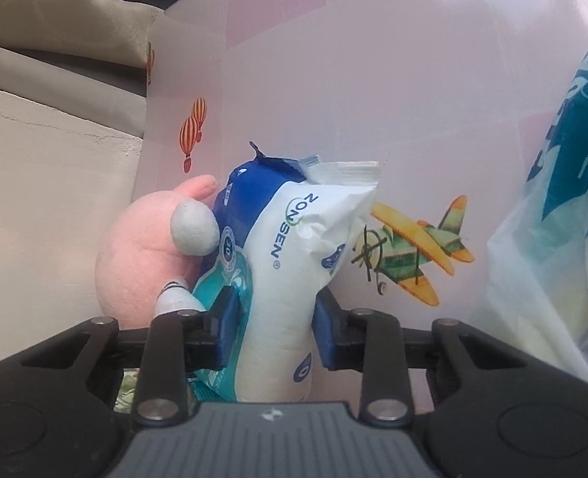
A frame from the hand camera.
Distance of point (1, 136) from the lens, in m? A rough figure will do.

It's 0.26 m away.

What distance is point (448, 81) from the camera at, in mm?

The depth is 173 mm.

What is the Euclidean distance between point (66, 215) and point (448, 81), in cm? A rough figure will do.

Close to 32 cm.

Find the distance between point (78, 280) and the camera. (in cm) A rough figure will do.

Roughly 32 cm.

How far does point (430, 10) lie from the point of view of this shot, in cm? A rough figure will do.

Looks like 18 cm.

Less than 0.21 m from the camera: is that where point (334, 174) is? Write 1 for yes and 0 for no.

1

